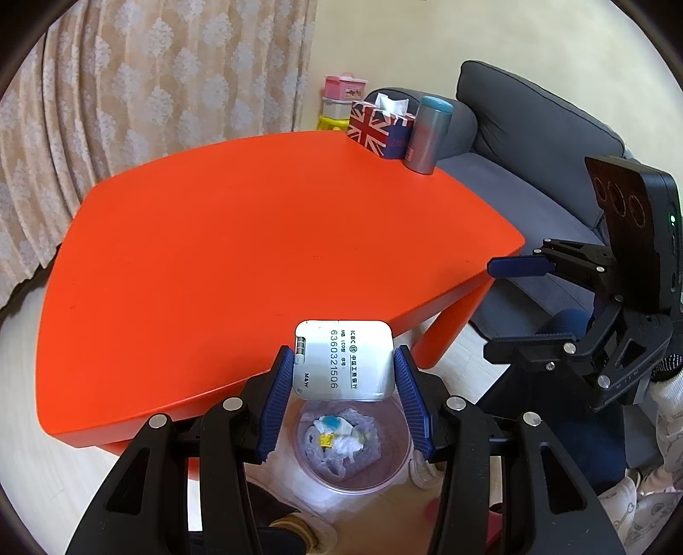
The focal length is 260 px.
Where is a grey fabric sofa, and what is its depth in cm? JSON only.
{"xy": [534, 141], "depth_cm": 70.1}
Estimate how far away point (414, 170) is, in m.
0.474
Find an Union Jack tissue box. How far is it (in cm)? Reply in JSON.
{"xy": [376, 132], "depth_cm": 47.9}
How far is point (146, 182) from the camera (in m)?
0.342
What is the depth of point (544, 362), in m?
0.099
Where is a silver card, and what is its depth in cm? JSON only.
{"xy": [344, 361], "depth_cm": 11.8}
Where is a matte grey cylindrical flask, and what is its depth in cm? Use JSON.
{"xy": [427, 137], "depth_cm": 42.0}
